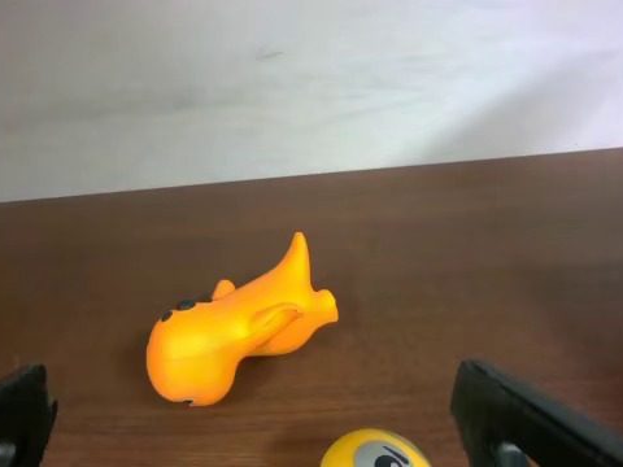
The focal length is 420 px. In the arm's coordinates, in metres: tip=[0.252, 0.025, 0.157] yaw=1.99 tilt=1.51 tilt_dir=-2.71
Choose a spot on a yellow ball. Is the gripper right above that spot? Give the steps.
Yellow ball: at (369, 448)
Where the gripper would land: below the picture
Error right in the picture ~ 0.039 m
Error up in the picture ~ 0.054 m
Picture right, in the arm's axes = (cos(yaw), sin(yaw)) = (cos(1.99), sin(1.99)) = (-0.407, 0.913)
Picture up, in the arm's axes = (-sin(yaw), cos(yaw)) = (-0.913, -0.407)
Move = error right * picture right + error up * picture up = 0.039 * (-0.407, 0.913) + 0.054 * (-0.913, -0.407) = (-0.065, 0.014) m
Goal = tip + move = (0.252, 0.025) + (-0.065, 0.014) = (0.187, 0.039) m
Length of the move = sqrt((-0.065)**2 + 0.014**2) = 0.066 m
Lined up (within 0.02 m)? 0.066 >= 0.02, so no
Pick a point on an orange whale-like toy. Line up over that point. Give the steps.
Orange whale-like toy: at (260, 318)
Where the gripper would land: below the picture
Error right in the picture ~ -0.013 m
Error up in the picture ~ 0.151 m
Picture right, in the arm's axes = (cos(yaw), sin(yaw)) = (cos(1.99), sin(1.99)) = (-0.407, 0.913)
Picture up, in the arm's axes = (-sin(yaw), cos(yaw)) = (-0.913, -0.407)
Move = error right * picture right + error up * picture up = -0.013 * (-0.407, 0.913) + 0.151 * (-0.913, -0.407) = (-0.133, -0.073) m
Goal = tip + move = (0.252, 0.025) + (-0.133, -0.073) = (0.119, -0.048) m
Length of the move = sqrt((-0.133)**2 + (-0.073)**2) = 0.152 m
Lined up before moving (within 0.02 m)? 0.152 >= 0.02, so no
